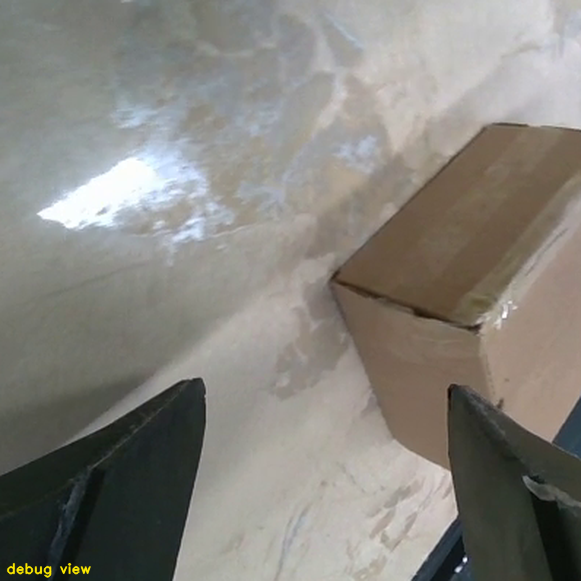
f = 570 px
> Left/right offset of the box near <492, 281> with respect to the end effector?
Right by 5.2 cm.
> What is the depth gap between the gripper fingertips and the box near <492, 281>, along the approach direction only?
4.3 cm.
